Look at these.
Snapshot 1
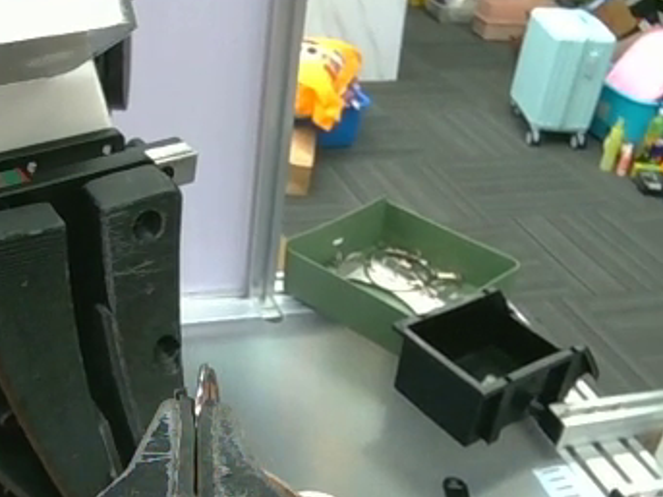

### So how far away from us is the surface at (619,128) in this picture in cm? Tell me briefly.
Approximately 373.4 cm.

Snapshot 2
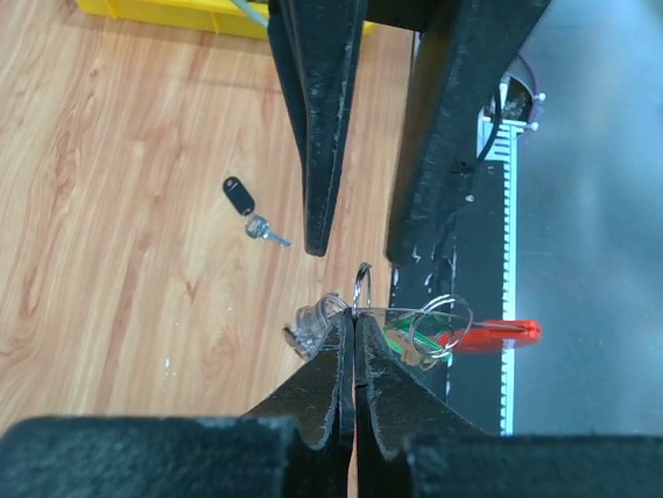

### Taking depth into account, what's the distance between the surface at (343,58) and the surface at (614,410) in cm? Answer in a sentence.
I'd say 50.7 cm.

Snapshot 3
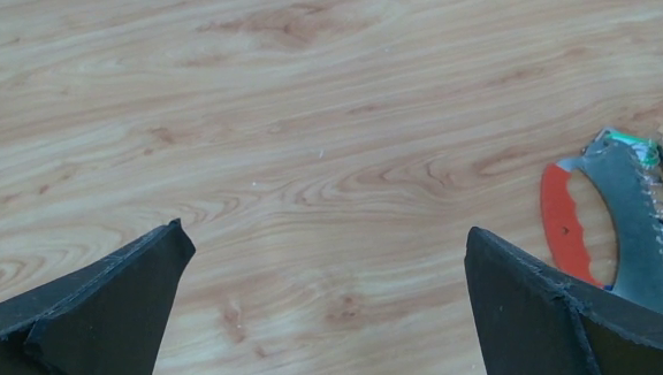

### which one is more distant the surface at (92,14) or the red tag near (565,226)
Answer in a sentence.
The surface at (92,14) sits farther back.

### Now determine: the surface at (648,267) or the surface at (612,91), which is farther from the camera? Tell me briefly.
Probably the surface at (612,91).

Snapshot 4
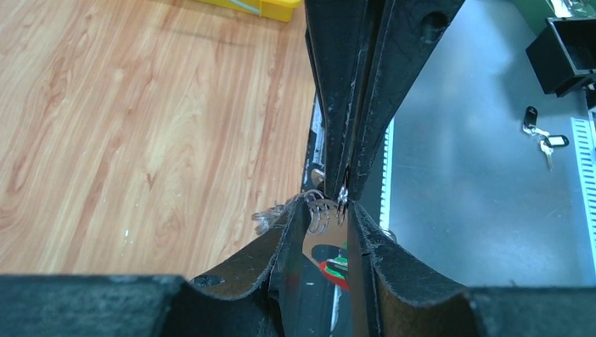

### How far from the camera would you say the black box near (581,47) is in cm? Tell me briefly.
About 67.3 cm.

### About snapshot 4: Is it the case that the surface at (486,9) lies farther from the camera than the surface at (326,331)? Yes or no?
Yes

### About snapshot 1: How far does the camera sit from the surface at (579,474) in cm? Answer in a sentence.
The camera is 79.5 cm from the surface at (579,474).

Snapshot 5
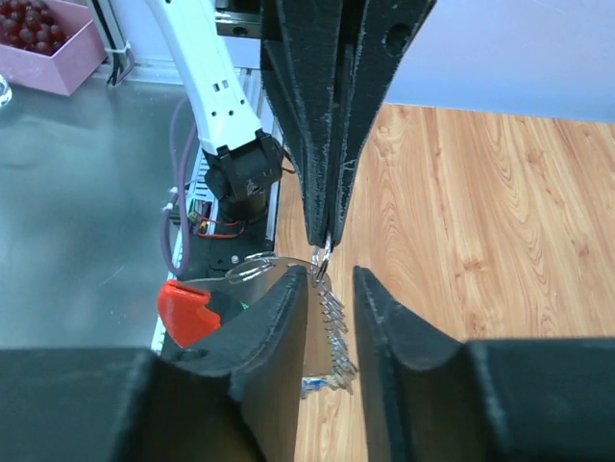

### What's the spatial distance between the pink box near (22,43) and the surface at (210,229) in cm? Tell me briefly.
~45.7 cm

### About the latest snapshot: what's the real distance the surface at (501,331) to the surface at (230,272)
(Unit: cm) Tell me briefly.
About 35.8 cm.

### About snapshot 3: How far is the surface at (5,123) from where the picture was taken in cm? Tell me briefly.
Roughly 45.6 cm from the viewpoint.

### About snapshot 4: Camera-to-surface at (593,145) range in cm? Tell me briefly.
61.0 cm.

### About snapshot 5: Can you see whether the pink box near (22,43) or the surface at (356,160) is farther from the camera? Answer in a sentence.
It's the pink box near (22,43).

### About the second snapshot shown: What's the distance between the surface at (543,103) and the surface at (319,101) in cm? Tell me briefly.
Straight line: 56.7 cm.

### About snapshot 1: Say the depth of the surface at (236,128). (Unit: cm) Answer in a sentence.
It's roughly 87.4 cm from the lens.

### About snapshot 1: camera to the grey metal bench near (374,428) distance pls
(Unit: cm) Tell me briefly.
Somewhere near 80.7 cm.

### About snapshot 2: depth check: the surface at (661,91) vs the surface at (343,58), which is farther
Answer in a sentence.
The surface at (661,91) is more distant.

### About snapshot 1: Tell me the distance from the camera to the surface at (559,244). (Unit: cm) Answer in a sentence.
The camera is 301.2 cm from the surface at (559,244).

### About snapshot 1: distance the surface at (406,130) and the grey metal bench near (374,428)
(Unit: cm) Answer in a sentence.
That's roughly 305.9 cm.

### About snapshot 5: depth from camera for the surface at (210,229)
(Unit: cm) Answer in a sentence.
Its depth is about 57.8 cm.

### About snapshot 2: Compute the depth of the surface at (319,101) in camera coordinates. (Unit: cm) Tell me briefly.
Roughly 11.7 cm from the viewpoint.

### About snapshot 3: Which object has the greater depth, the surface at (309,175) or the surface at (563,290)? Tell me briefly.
The surface at (309,175), I'd say.

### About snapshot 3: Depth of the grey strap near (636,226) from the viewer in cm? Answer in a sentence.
It's about 39.8 cm away.

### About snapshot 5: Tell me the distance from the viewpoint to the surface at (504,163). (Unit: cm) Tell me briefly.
Somewhere near 67.7 cm.

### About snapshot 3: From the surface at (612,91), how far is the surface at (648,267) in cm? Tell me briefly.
Roughly 16.6 cm in a straight line.

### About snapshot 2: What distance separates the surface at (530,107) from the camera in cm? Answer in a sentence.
That's 59.3 cm.

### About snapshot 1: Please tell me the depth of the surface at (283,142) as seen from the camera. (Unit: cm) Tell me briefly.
Around 89.2 cm.

